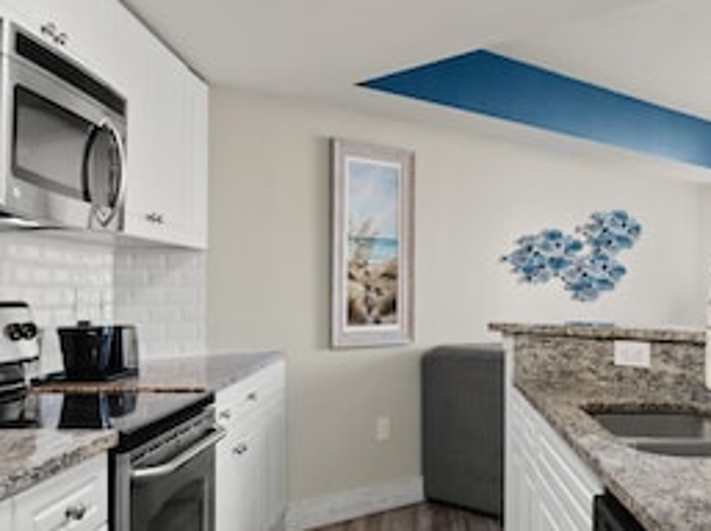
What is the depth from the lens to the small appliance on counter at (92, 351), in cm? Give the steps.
Opposite edges: (58, 351), (138, 351)
Physical size parallel to the image plane ≈ 26.5 cm
Size in pixels = 138 − 58 = 80 px
Focal length ≈ 790 px
Distance = focal length × physical size / size in pixels = 790 × 26.5 / 80 = 261.7 cm
